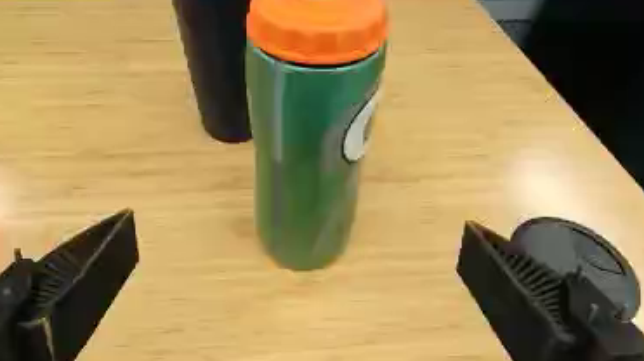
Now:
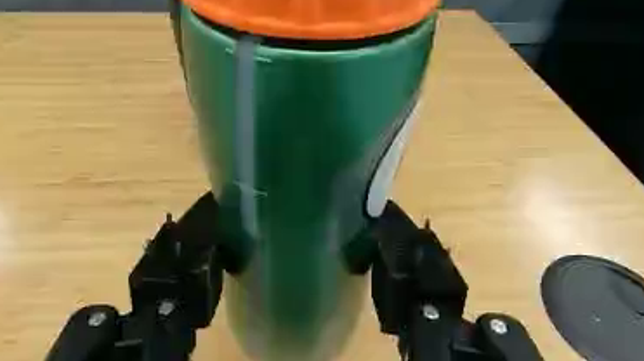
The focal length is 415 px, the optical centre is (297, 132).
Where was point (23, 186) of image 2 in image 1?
[38, 159]
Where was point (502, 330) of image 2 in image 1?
moved
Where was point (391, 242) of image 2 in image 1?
moved
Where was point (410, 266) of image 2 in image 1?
moved
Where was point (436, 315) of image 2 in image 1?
moved
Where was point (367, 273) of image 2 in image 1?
moved
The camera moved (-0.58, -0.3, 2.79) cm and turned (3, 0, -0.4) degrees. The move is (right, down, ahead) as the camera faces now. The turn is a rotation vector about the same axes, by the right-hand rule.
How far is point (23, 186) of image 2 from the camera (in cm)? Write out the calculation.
In image 1: (38, 159)
Lens distortion: small
With the camera's turn undone = (38, 159) rotated by (-3, 0, 0.4) degrees = (37, 179)
Parallax in x = 37 - 23 = 14 px
Pixels from centre = 37 - 297 = -260 px
Depth = (focal length · move right - pixels from centre · move ahead) / parallax = (415 · (-0.58) - (-260) · 2.79) / 14 = (-240.7 - (-725.4)) / 14 = 484.7 / 14 = 34.6 cm
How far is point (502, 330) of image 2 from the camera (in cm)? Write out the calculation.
In image 1: it moved, so can't triangulate
Depth ≈ 12.0 cm
